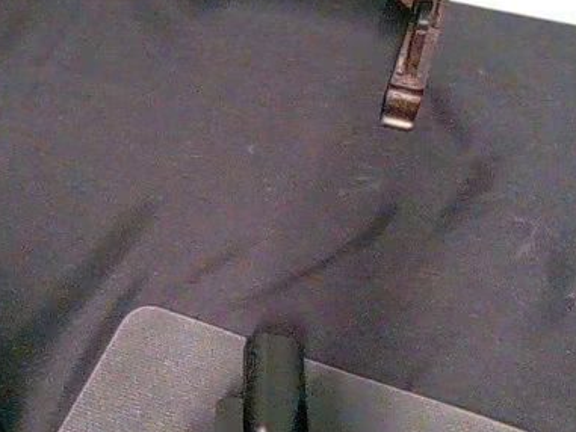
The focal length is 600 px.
> How far is pixel (440, 94) from me, looking through this camera?
0.274m from the camera.
> From where this photo was taken, how far away is pixel (167, 251)?
Maybe 0.219m.
> Between the marker near (277, 401) and pixel (26, 313), which is at greater depth?
Pixel (26, 313) is more distant.
> Order pixel (159, 280) and pixel (286, 70) by distance to the camera: which is closest?
Pixel (159, 280) is nearer the lens.
> distance camera pixel (162, 417)
Around 0.181m.
> Measure the marker near (277, 401) to pixel (440, 94), straight line.
About 0.174m apart.
